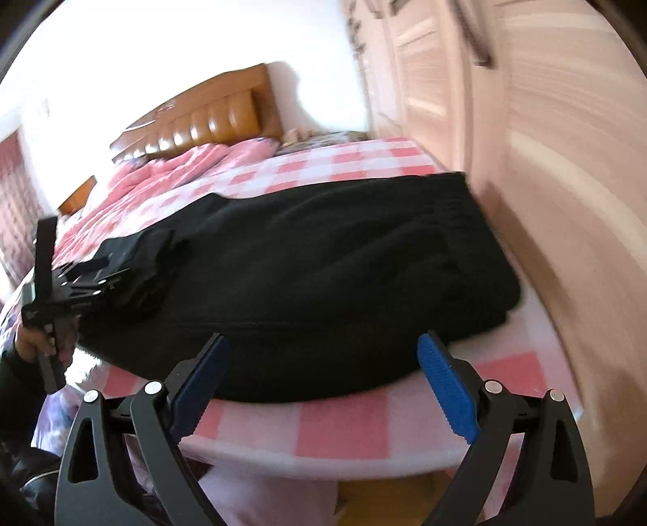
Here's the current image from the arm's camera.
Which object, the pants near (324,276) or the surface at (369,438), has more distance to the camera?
pants near (324,276)
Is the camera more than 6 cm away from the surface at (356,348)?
yes
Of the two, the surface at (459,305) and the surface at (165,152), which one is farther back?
surface at (165,152)
